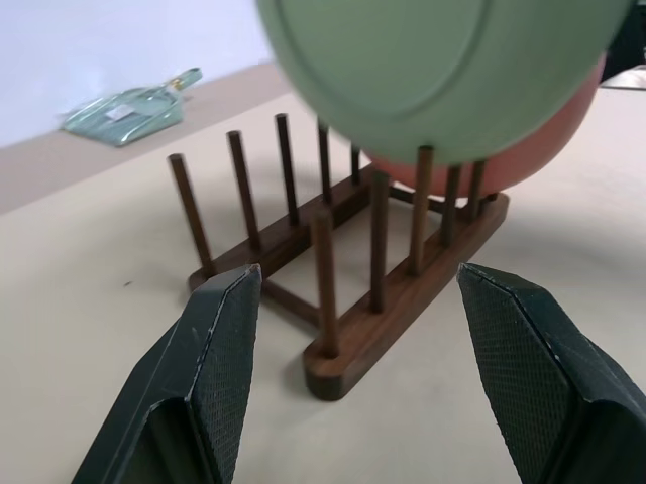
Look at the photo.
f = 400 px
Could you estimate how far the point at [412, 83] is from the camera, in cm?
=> From the viewpoint of this photo, the point at [412, 83] is 18.5 cm away.
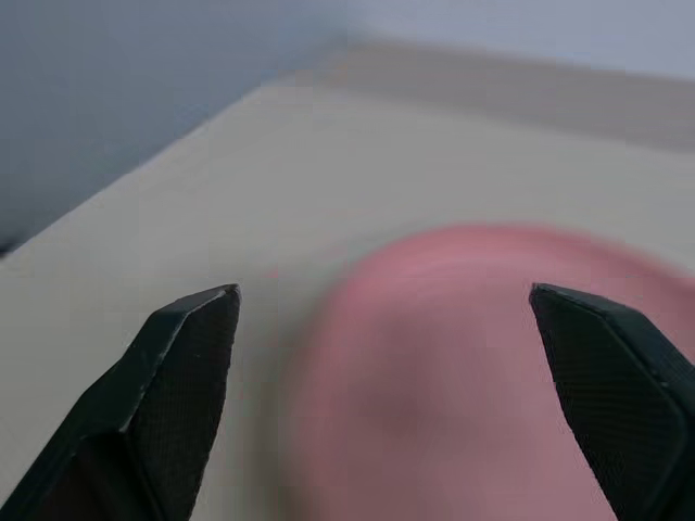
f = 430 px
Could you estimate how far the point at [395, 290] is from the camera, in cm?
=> From the viewpoint of this photo, the point at [395, 290] is 20.0 cm away.
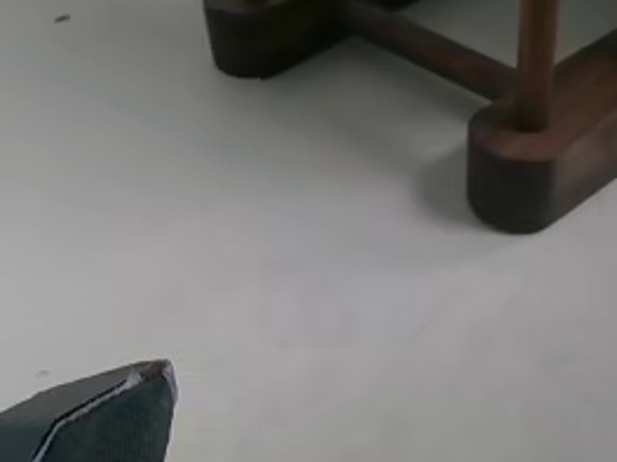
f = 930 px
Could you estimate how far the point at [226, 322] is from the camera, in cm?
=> From the viewpoint of this photo, the point at [226, 322] is 18.6 cm away.
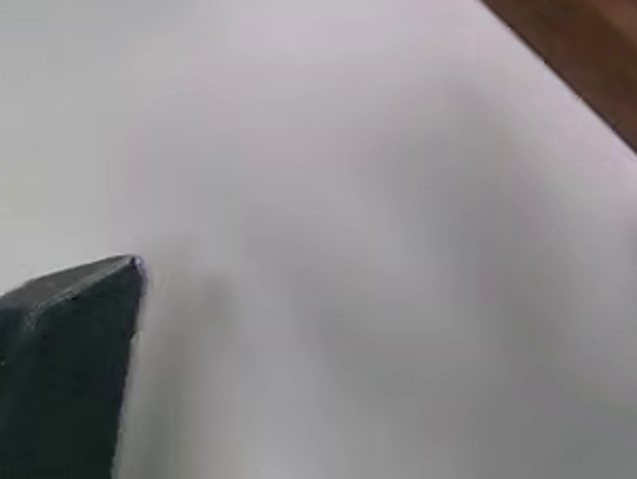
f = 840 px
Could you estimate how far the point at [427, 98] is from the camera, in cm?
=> From the viewpoint of this photo, the point at [427, 98] is 15.3 cm away.
